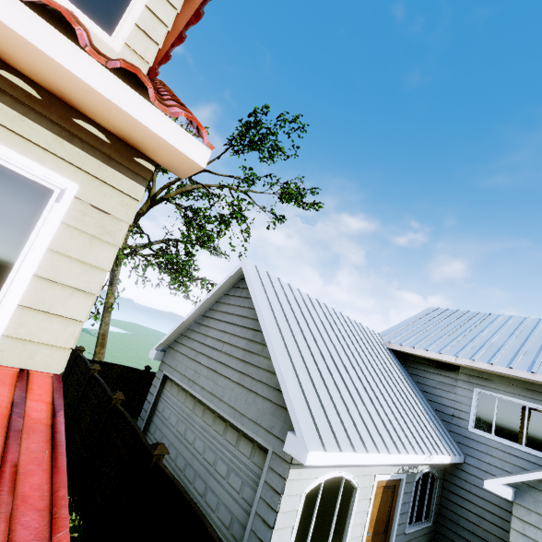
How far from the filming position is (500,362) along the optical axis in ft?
31.9

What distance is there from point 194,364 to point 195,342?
0.67 meters

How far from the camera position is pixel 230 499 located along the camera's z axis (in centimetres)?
570

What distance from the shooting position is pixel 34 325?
93.6 inches

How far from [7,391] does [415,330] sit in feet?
46.7

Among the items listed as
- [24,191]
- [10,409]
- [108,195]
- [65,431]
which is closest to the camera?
[10,409]

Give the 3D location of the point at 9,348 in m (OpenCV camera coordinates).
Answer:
(-2.08, 0.62, 2.28)

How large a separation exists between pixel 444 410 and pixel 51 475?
39.9 feet

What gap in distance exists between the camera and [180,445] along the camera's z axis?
7393mm

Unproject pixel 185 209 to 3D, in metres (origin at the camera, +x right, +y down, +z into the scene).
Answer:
(-5.88, -4.17, 20.08)

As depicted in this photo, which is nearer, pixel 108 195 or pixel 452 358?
pixel 108 195

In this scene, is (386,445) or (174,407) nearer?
(386,445)

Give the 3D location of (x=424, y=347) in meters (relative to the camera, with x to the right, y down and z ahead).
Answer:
(5.84, 2.95, 11.40)

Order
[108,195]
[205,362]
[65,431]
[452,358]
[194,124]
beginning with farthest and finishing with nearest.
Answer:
[452,358]
[65,431]
[205,362]
[194,124]
[108,195]

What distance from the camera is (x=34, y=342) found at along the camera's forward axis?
2.38m

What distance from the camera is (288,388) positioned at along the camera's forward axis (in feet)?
17.5

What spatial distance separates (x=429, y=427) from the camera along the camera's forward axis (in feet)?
30.2

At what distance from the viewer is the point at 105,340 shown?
17.4m

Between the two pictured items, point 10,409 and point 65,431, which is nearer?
point 10,409

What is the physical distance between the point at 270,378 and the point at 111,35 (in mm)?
5724

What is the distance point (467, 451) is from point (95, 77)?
42.5 ft

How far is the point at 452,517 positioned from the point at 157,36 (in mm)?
13688

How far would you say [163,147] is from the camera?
2717 millimetres
